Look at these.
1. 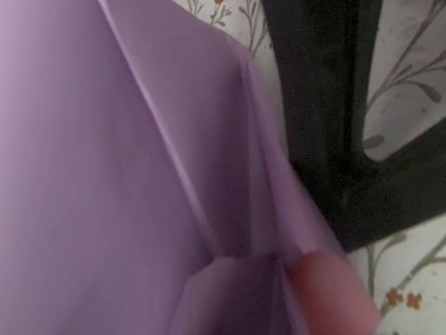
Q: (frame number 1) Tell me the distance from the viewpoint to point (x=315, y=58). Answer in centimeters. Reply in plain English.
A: Point (x=315, y=58) lies at roughly 6.8cm from the camera.
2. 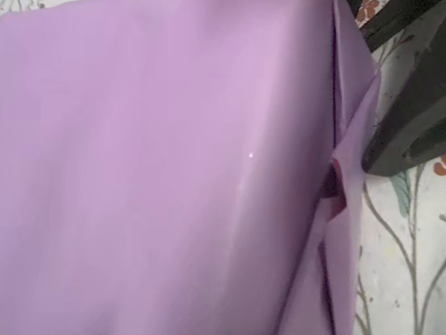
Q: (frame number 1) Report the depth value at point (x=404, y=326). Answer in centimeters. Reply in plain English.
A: The z-distance from the camera to point (x=404, y=326) is 10.9cm.
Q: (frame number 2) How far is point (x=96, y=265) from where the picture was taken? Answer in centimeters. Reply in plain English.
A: The camera depth at point (x=96, y=265) is 14.3cm.
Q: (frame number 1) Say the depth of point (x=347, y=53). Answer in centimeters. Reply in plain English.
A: In camera coordinates, point (x=347, y=53) has a depth of 7.5cm.
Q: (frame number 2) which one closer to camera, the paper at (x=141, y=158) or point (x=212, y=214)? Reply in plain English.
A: Of the two, the paper at (x=141, y=158) and point (x=212, y=214), the one nearest the camera is point (x=212, y=214).
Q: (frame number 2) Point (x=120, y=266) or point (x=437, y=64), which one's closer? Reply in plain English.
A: Depth-wise, of point (x=437, y=64) and point (x=120, y=266), the nearer is point (x=437, y=64).
